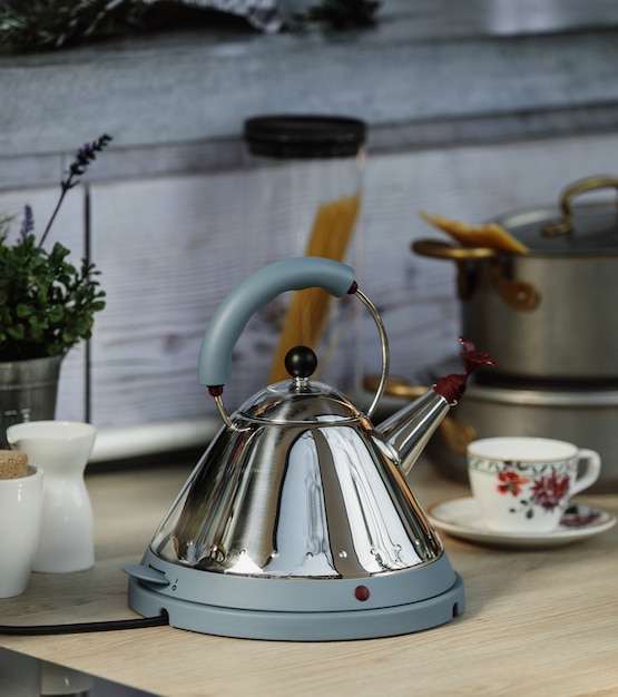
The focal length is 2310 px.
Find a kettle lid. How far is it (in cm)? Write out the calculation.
Location: (300, 396)
Edges: (238, 409), (345, 396)
Span in pixels = √((345 − 238)² + (409 − 396)²) = 108 px
Real span ≈ 7.5 cm
Distance = focal length × real span / span in pixels = 2310 × 7.5 / 108 = 160.4 cm
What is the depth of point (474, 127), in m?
2.299
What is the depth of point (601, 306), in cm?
198.1
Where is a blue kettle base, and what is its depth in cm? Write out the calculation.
Location: (300, 620)
Edges: (129, 604), (460, 614)
Span in pixels = √((460 − 129)² + (614 − 604)²) = 331 px
Real span ≈ 22.6 cm
Distance = focal length × real span / span in pixels = 2310 × 22.6 / 331 = 157.7 cm
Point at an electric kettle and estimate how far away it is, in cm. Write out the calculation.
Location: (302, 500)
Edges: (288, 637), (325, 259)
Span in pixels = √((325 − 288)² + (637 − 259)²) = 380 px
Real span ≈ 26.2 cm
Distance = focal length × real span / span in pixels = 2310 × 26.2 / 380 = 159.3 cm
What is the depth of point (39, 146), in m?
1.976
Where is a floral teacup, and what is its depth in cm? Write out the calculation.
Location: (528, 480)
Edges: (471, 487), (599, 472)
Span in pixels = √((599 − 471)² + (487 − 472)²) = 129 px
Real span ≈ 10.1 cm
Distance = focal length × real span / span in pixels = 2310 × 10.1 / 129 = 180.9 cm
